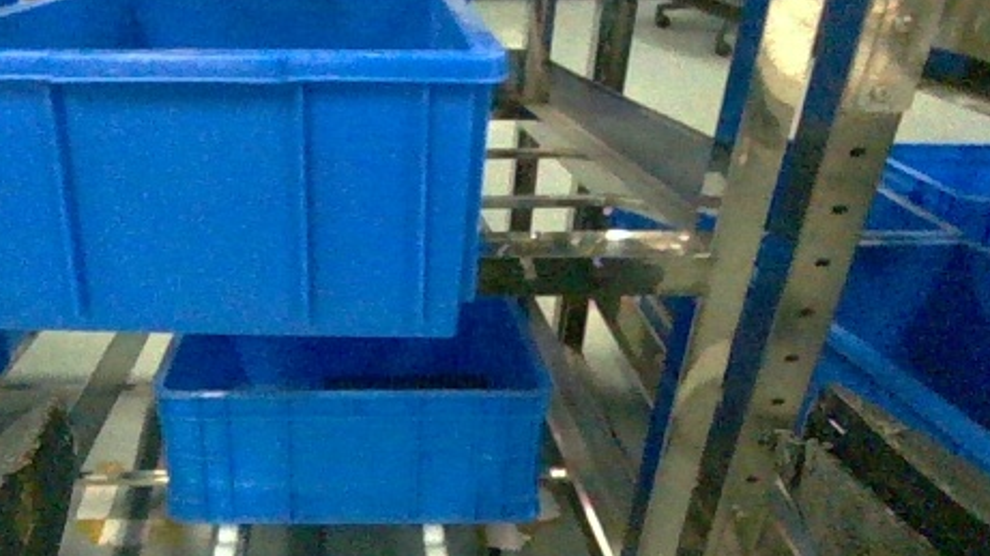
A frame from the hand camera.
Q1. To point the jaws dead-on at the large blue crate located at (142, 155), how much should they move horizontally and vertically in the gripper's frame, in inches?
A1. left: 5.0; down: 5.3

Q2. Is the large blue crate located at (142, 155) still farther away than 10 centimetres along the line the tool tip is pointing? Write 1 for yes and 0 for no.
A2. 1

